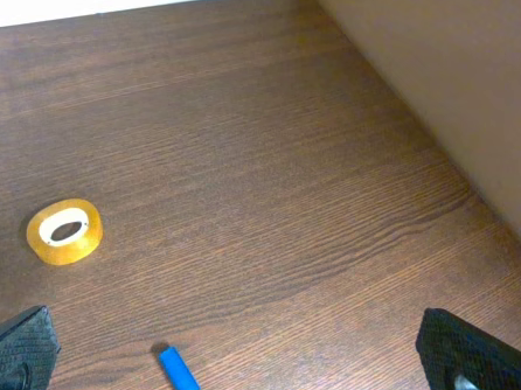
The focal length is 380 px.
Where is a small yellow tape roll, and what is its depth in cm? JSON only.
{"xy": [62, 251], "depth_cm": 31.2}
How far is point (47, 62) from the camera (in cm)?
43.4
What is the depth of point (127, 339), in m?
0.298
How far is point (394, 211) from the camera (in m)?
0.408
